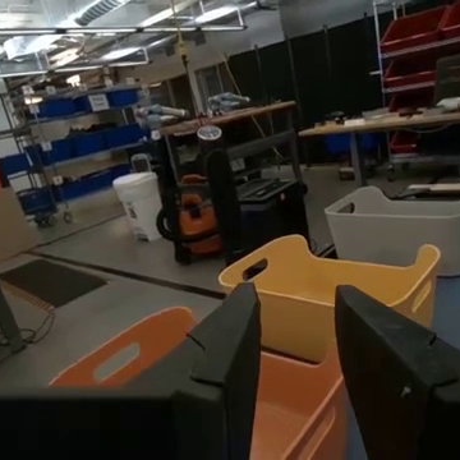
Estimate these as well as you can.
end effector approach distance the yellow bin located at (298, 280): 37 centimeters
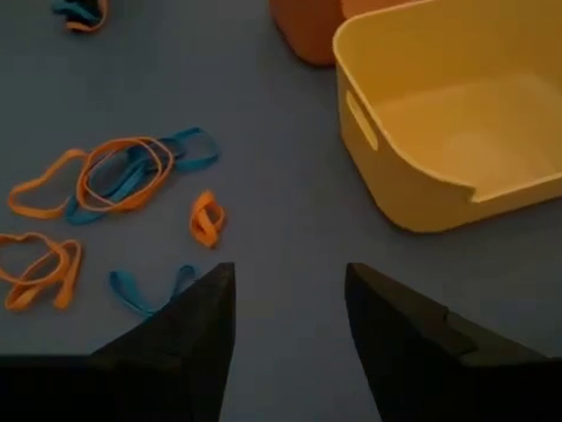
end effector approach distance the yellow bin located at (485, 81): 23 centimeters
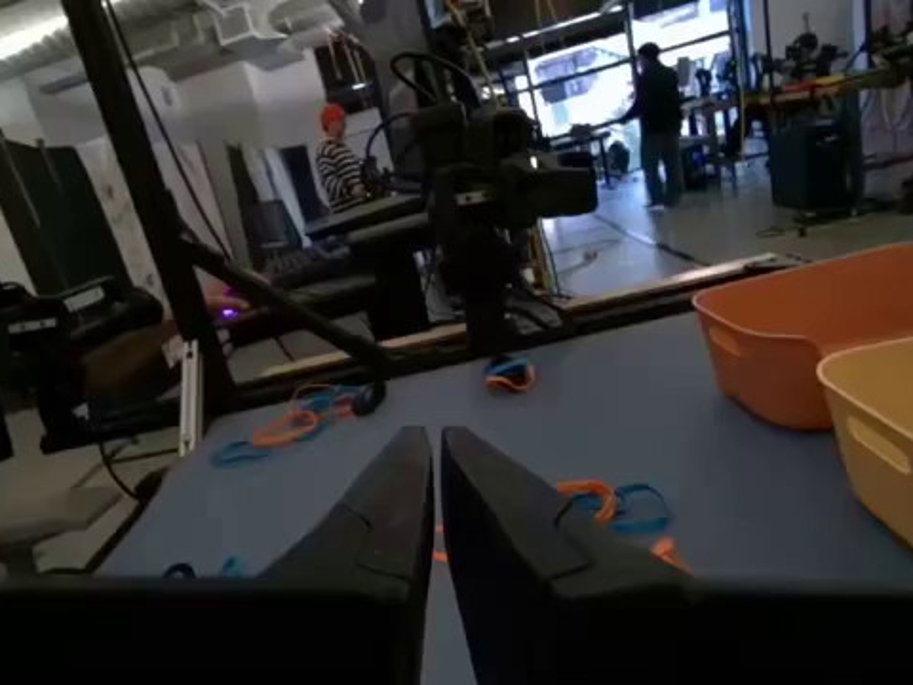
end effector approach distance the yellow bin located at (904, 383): 23 centimeters
